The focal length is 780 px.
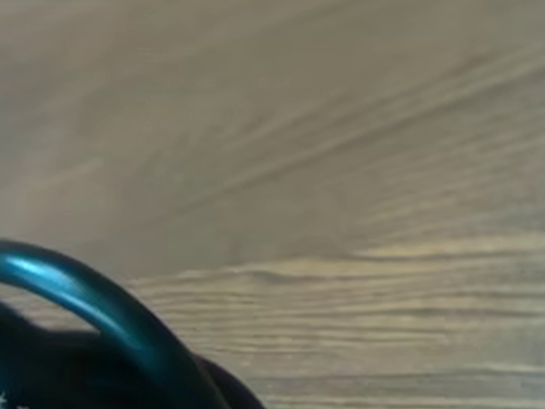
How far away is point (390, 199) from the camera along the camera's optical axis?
0.458 m

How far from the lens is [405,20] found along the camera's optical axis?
0.520 m

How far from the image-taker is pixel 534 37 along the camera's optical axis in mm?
434

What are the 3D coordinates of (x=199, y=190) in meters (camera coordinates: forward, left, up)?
(0.594, 0.050, 0.011)

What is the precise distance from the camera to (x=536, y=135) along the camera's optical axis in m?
0.403

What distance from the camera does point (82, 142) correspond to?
2.483 feet

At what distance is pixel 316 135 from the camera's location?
531mm

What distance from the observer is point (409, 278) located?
1.390ft

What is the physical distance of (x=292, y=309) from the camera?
47.5 cm

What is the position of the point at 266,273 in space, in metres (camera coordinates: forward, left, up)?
(0.504, 0.001, -0.043)

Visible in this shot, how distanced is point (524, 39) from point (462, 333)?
18.0 cm

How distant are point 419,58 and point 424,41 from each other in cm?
1.3

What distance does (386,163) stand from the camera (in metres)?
0.474

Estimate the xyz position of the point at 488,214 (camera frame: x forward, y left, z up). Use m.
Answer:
(0.404, -0.116, -0.005)

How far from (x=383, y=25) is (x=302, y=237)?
16.2 cm

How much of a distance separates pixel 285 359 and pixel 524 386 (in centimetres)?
15.5
